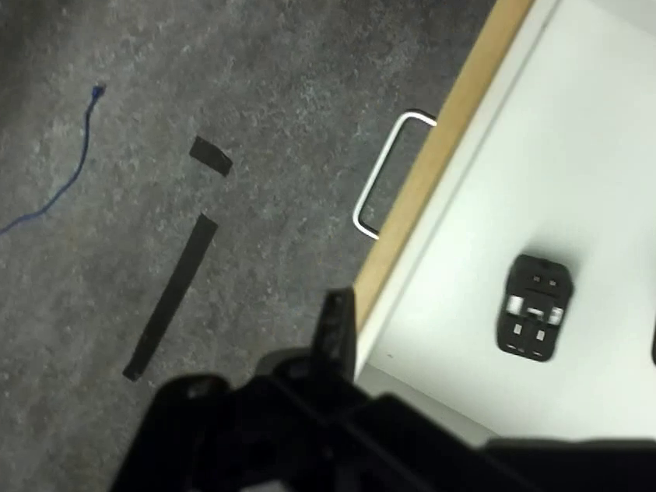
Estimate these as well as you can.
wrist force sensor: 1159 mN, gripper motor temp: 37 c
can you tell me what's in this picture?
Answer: it's a view down at an open white drawer with a wooden front edge and a black adapter-like block inside, next to a grey floor with some dark tape strips and a blue cord on it.
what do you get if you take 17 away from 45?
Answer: you get 28.
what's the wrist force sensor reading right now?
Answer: 1159 mN
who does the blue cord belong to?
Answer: i can't tell who owns it from a photo.
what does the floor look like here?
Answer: it's a mottled grey floor.
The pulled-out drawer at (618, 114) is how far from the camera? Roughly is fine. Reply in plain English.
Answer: Roughly 43 centimetres.
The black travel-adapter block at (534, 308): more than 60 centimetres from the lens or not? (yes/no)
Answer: No.
